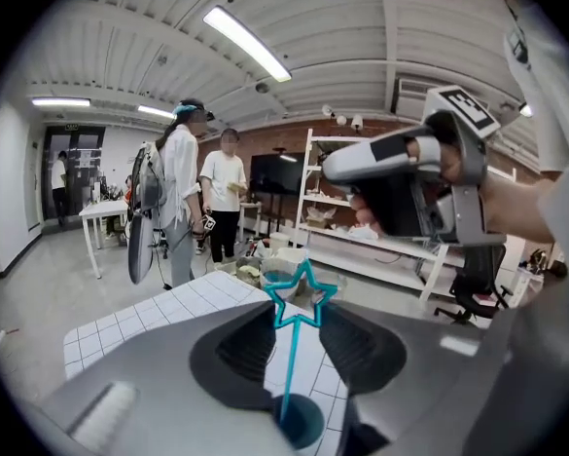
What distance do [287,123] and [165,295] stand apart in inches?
137.01

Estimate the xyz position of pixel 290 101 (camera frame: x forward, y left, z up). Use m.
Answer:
(2.464, -0.084, 2.571)

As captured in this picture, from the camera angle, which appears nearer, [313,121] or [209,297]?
[209,297]

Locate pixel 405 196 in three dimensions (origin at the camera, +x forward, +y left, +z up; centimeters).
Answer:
(10.9, -11.0, 3.0)

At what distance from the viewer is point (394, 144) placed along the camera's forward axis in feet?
0.285

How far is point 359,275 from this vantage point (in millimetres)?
2038

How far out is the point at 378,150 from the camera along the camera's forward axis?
0.094 m

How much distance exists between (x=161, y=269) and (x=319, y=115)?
11.794ft

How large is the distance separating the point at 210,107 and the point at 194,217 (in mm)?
3631

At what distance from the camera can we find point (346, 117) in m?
2.143

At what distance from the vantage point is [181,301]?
395 mm

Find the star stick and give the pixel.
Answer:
[294, 358]

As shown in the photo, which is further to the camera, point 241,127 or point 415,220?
point 241,127

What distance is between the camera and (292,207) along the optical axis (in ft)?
9.833

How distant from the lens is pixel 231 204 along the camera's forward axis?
1654 mm

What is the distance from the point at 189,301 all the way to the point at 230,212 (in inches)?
55.09

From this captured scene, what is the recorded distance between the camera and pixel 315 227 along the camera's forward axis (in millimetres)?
2064

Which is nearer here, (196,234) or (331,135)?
(196,234)
